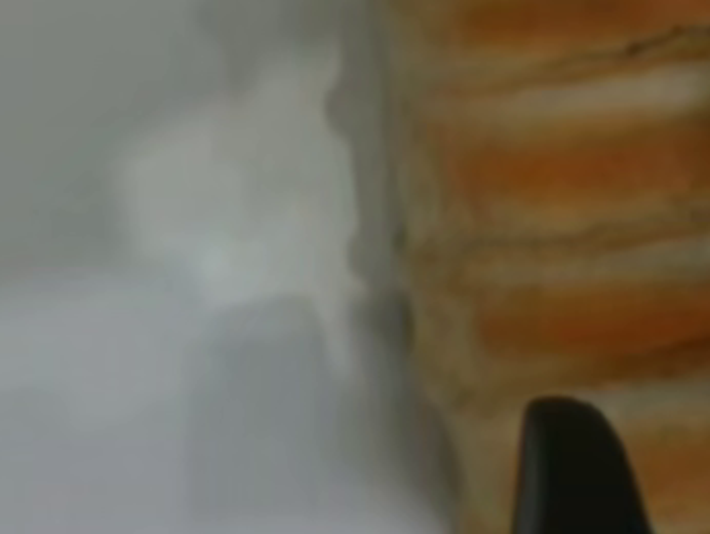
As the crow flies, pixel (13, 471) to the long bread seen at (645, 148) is 84 mm.
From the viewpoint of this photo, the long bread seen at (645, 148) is 138 mm away.
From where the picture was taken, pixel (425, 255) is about 148 mm away.
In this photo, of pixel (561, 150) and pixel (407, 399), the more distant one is pixel (407, 399).
